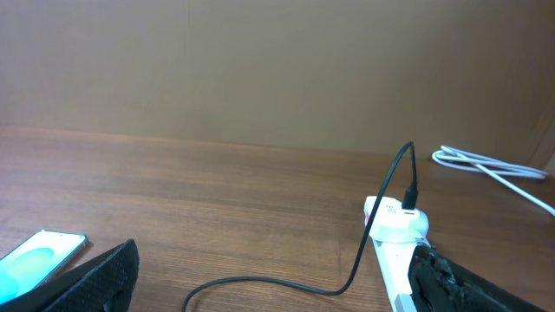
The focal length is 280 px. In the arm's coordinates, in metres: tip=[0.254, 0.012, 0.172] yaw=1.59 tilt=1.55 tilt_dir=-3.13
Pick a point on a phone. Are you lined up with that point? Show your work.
Phone: at (31, 264)
Where the gripper would land if it went straight down: below the picture
Offset right in the picture ≈ -0.253 m
Offset up in the picture ≈ 0.150 m
Picture right, in the arm's axes = (cos(yaw), sin(yaw)) = (cos(1.59), sin(1.59)) = (-0.019, 1.000)
Picture up, in the arm's axes = (-sin(yaw), cos(yaw)) = (-1.000, -0.019)
Move = offset right × picture right + offset up × picture up = -0.253 × (-0.019, 1.000) + 0.150 × (-1.000, -0.019) = (-0.145, -0.256) m
Target = tip + move = (0.254, 0.012) + (-0.145, -0.256) = (0.109, -0.244) m
Length of the move = √((-0.145)² + (-0.256)²) = 0.294 m
Lined up (within 0.02 m)? 0.294 ≥ 0.02, so no
